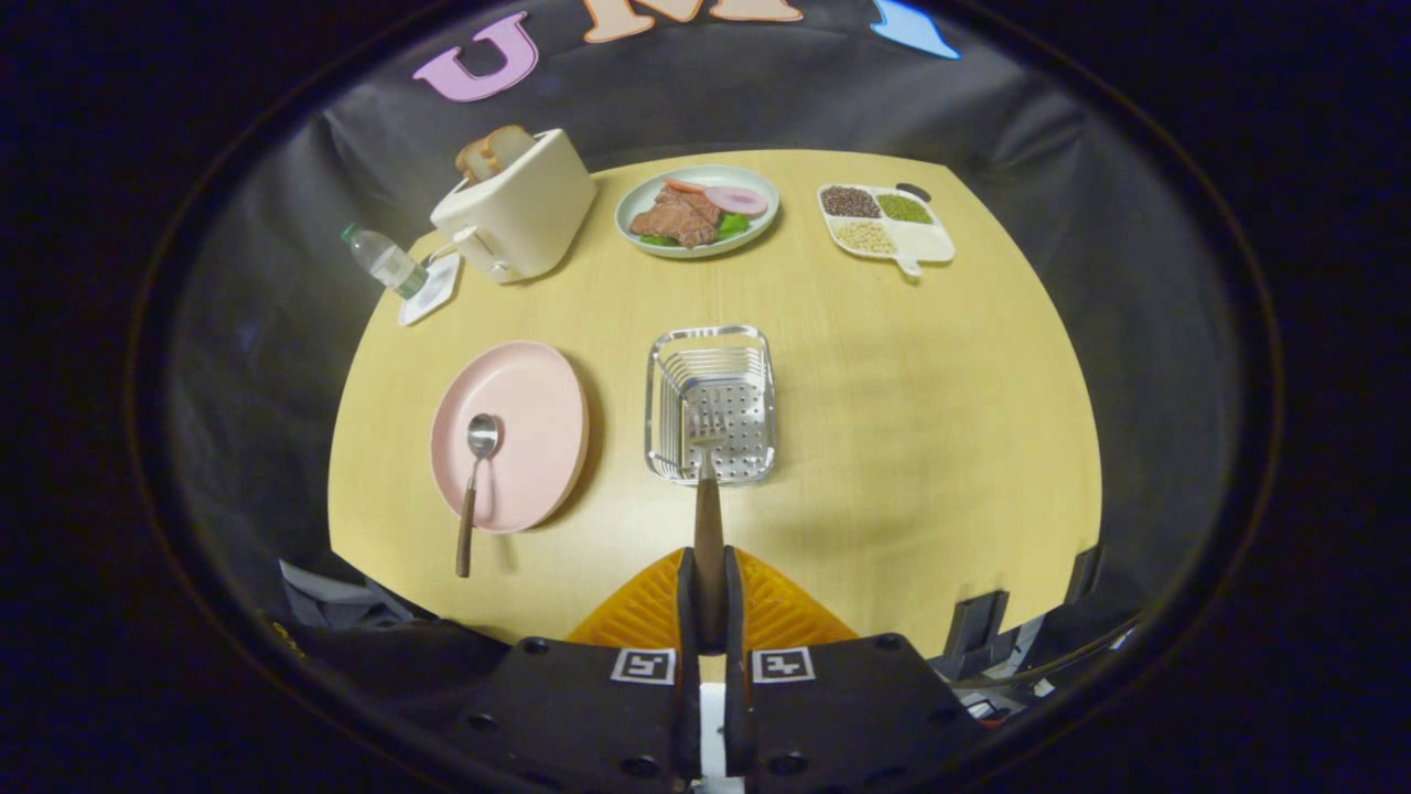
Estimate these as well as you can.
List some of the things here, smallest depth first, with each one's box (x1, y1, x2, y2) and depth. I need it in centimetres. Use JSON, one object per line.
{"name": "silver metal basket", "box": [645, 325, 776, 485], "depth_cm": 30.1}
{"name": "white toaster", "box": [430, 129, 596, 283], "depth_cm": 31.0}
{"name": "spoon with wooden handle", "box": [456, 414, 500, 578], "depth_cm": 32.4}
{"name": "pink plate", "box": [430, 341, 588, 533], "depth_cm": 33.9}
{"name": "white divided tray", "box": [818, 184, 955, 278], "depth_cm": 34.2}
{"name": "brown meat", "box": [629, 201, 718, 248], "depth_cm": 35.2}
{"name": "white coaster", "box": [398, 253, 461, 326], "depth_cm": 43.8}

